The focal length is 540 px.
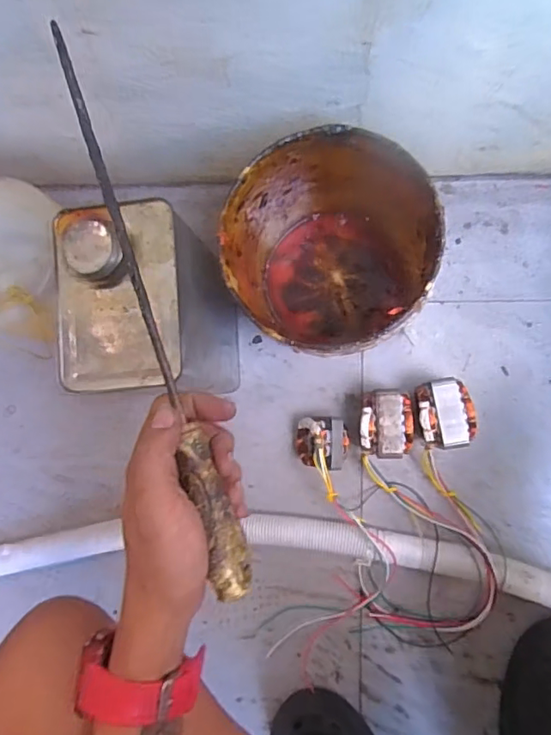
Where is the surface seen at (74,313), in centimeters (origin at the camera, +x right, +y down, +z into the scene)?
(-17.0, -4.5, 45.7)

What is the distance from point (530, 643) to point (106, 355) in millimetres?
539

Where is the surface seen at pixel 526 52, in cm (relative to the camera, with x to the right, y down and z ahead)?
(19.9, -24.9, 42.7)

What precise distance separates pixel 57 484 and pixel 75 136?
0.439 m

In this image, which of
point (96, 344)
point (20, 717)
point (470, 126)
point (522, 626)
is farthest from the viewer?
point (522, 626)

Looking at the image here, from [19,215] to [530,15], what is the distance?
1.460 feet

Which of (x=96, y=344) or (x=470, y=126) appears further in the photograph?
(x=470, y=126)

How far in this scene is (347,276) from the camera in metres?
0.647

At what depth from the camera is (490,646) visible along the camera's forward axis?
615 mm

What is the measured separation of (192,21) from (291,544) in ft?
1.696

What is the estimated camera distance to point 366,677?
632mm

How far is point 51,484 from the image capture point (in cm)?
72.6

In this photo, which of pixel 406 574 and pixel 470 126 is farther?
pixel 406 574

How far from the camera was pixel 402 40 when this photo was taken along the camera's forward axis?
0.422 meters

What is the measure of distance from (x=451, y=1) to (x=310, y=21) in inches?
3.97

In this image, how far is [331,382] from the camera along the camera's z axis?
2.179ft

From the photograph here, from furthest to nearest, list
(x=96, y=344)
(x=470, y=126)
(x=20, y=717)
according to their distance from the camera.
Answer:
1. (x=470, y=126)
2. (x=96, y=344)
3. (x=20, y=717)

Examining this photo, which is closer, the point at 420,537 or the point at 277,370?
the point at 420,537

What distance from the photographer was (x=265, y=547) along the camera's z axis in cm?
62.2

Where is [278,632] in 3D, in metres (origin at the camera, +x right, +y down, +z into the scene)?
(0.004, 0.320, 0.652)

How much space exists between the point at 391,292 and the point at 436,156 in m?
0.157

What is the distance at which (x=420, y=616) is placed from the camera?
2.052 feet

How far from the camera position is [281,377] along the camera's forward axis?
2.236 ft
